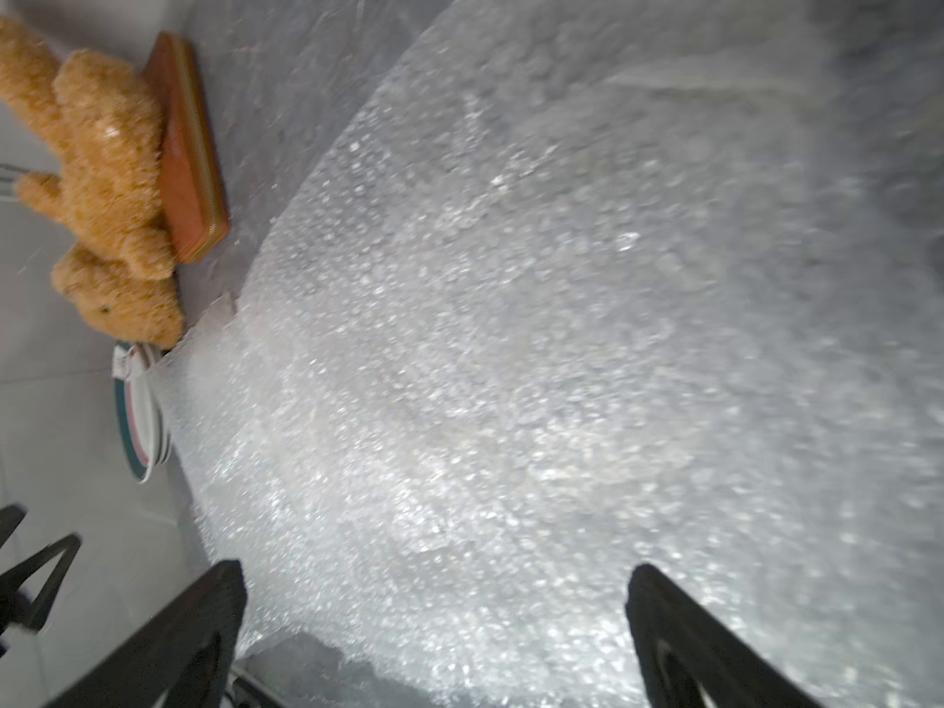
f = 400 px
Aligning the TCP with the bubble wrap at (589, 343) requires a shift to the right.
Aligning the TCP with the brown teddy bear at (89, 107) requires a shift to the left.
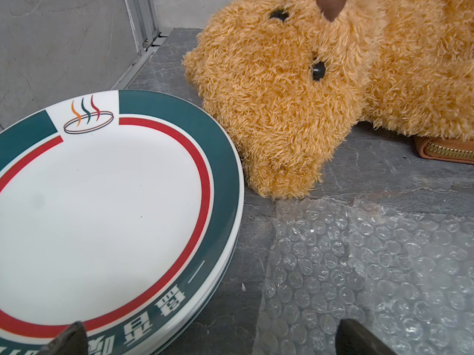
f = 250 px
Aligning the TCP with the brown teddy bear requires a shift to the right.
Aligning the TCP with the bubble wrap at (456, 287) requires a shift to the right.
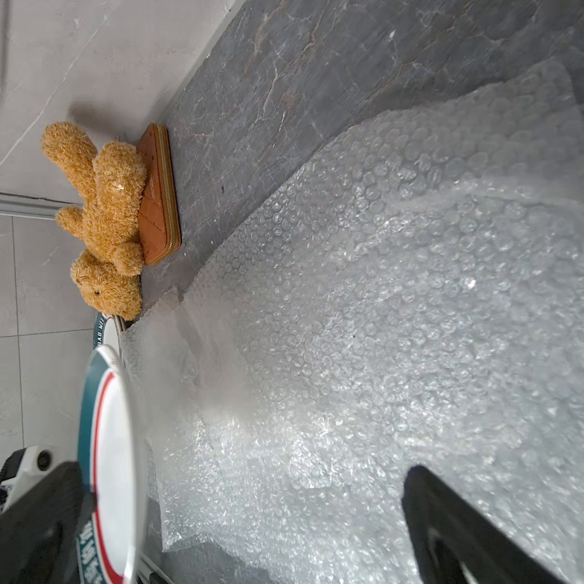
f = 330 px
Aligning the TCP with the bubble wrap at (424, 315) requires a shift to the right.
